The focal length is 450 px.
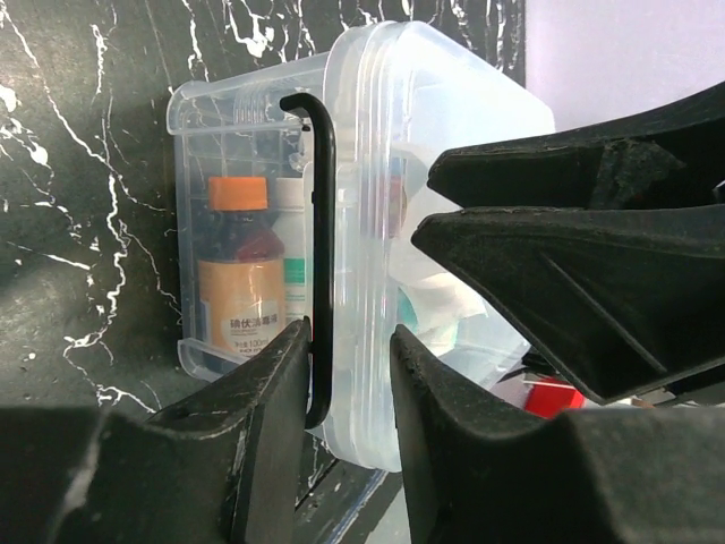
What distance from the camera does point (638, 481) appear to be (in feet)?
0.100

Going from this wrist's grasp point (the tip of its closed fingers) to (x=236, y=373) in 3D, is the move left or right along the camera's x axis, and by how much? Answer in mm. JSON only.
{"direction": "left", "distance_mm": 24}

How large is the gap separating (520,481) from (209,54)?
249 millimetres

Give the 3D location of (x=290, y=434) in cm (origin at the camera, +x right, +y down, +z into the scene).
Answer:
(-1.5, 3.7, 10.3)

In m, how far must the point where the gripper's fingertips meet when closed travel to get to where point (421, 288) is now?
0.053

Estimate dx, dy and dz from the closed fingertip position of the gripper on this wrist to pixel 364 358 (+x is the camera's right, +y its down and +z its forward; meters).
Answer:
(0.005, 0.010, 0.002)

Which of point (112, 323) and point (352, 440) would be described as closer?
point (352, 440)

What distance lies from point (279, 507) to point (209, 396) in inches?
1.08

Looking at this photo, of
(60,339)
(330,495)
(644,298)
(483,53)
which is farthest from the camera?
(483,53)

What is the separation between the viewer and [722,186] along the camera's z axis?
14.0 cm

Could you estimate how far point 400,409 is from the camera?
0.348ft

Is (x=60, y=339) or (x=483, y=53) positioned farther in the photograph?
(x=483, y=53)

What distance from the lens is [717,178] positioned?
5.36 inches

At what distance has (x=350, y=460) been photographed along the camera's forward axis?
16.8cm

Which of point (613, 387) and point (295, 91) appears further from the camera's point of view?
point (295, 91)

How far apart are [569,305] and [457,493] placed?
0.306 feet

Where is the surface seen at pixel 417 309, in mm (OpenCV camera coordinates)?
(27, 15, 190)

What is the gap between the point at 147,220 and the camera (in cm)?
21.5

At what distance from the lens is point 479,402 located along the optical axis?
0.262 feet

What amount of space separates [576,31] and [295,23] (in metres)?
0.540

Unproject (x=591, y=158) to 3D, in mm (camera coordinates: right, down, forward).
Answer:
(76, -37, 140)

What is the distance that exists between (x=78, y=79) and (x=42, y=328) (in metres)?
0.104

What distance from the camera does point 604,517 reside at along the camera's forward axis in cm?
2.9

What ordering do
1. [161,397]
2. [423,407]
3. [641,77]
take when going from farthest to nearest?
1. [641,77]
2. [161,397]
3. [423,407]

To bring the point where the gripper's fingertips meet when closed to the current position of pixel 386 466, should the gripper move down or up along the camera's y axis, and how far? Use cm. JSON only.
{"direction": "down", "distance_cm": 5.2}

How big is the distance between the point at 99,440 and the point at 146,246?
20.1 cm

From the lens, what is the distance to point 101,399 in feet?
0.678
